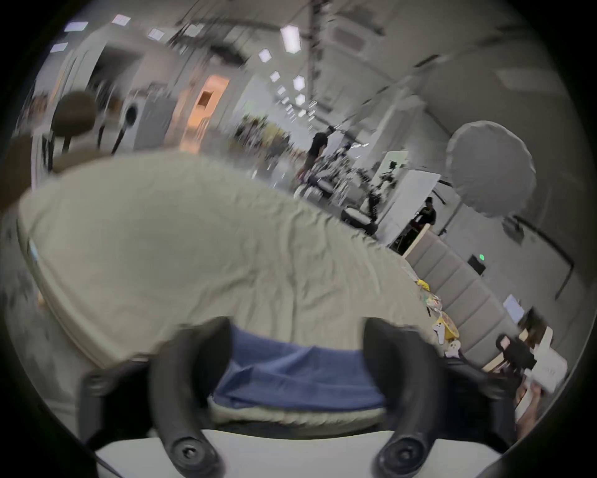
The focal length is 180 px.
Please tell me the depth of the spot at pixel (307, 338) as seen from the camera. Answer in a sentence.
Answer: The distance between the camera and the spot at pixel (307, 338) comes out to 1.1 feet.
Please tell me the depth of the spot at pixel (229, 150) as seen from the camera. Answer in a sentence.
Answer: The distance between the camera and the spot at pixel (229, 150) comes out to 13.5 feet.
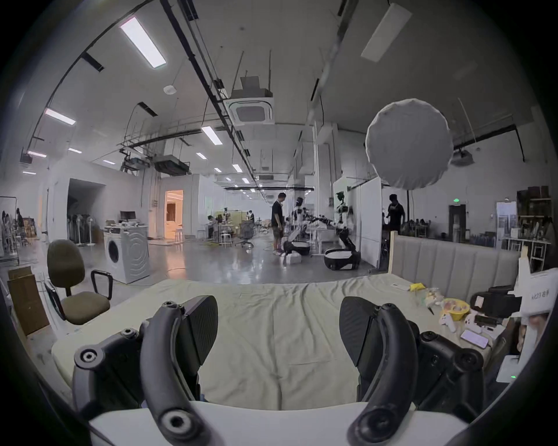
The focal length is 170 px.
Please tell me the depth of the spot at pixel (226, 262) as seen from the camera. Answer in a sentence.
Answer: The distance between the camera and the spot at pixel (226, 262) comes out to 12.2 feet.
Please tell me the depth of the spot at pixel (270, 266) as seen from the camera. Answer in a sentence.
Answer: The distance between the camera and the spot at pixel (270, 266) comes out to 11.4 feet.
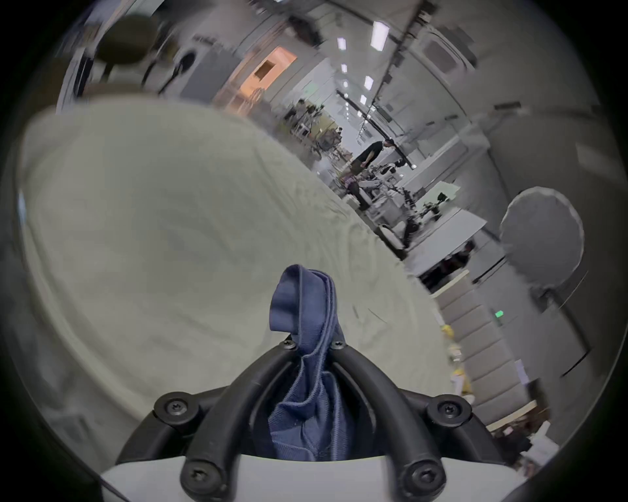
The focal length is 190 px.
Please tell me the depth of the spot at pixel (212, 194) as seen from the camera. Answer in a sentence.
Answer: The distance between the camera and the spot at pixel (212, 194) comes out to 1.0 feet.
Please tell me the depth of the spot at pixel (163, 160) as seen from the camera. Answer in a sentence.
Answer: The distance between the camera and the spot at pixel (163, 160) comes out to 0.8 feet.
